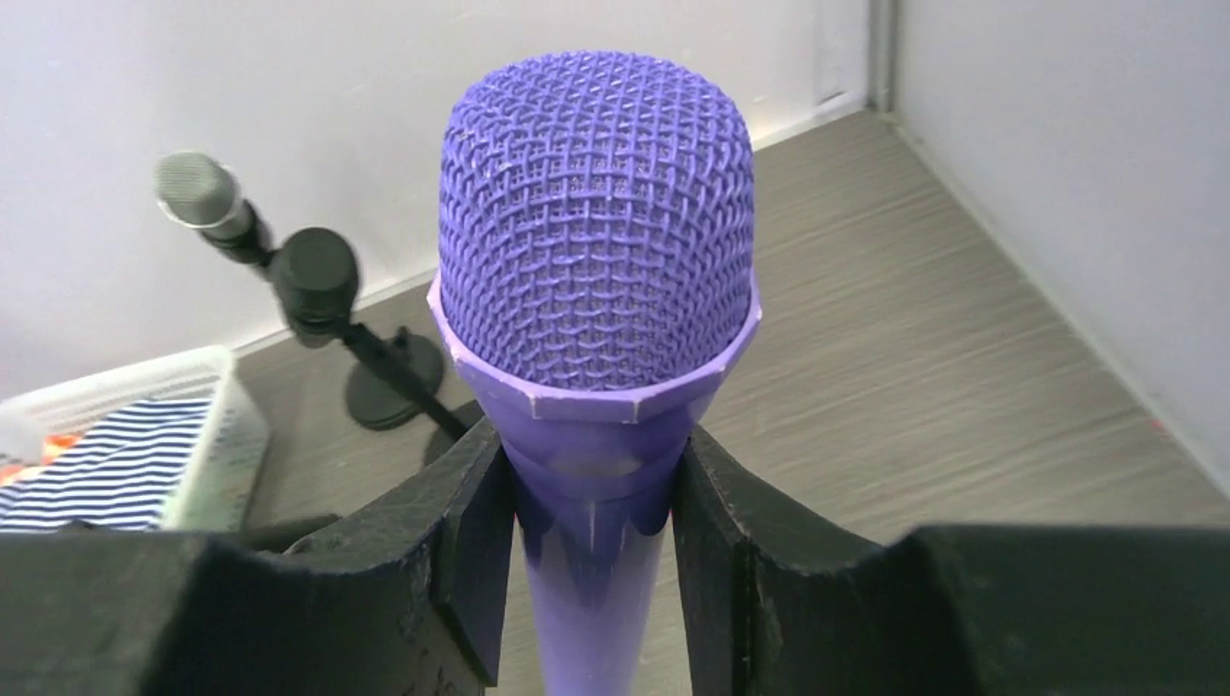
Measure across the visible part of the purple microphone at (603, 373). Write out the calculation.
Physical size ≈ 3.8 cm
Opposite edges: (466, 381), (731, 366)
Size in pixels = √((731 - 466)² + (381 - 366)²) = 265 px
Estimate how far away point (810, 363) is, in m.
0.517
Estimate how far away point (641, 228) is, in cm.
7.8
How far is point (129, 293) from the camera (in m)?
0.707
